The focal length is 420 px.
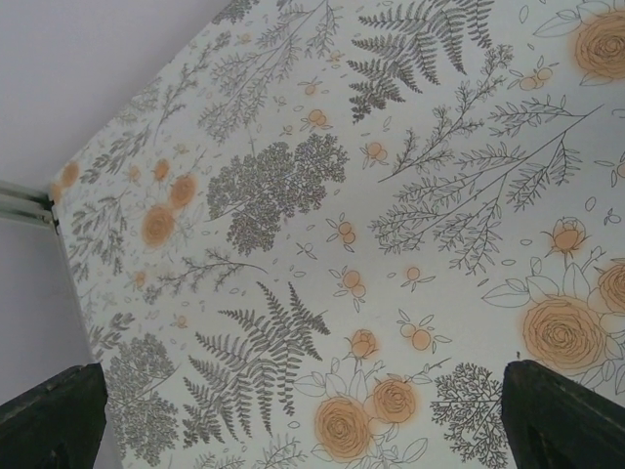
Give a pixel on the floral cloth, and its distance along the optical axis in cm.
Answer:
(426, 226), 28.3 cm

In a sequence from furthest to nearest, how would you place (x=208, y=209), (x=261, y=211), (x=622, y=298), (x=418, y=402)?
(x=208, y=209) > (x=261, y=211) > (x=418, y=402) > (x=622, y=298)

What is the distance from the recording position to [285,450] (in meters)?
0.29

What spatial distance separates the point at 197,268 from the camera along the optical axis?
358mm

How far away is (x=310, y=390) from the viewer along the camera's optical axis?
0.30m

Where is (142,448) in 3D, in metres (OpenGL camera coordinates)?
(-0.144, -0.181, -0.348)

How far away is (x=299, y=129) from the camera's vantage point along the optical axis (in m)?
0.34

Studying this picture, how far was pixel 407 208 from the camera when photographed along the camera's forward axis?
29.0 cm

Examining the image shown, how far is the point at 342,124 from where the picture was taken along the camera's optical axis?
12.77 inches

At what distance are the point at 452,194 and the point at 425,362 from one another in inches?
4.28

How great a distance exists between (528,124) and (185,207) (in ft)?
0.91

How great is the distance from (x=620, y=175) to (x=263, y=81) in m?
0.27

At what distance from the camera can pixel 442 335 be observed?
266 millimetres

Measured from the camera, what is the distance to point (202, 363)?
1.108ft

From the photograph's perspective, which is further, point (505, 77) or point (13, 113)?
point (13, 113)

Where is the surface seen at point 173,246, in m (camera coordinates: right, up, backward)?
(-0.125, -0.011, -0.375)

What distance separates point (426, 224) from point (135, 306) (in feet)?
0.88

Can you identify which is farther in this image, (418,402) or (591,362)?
(418,402)
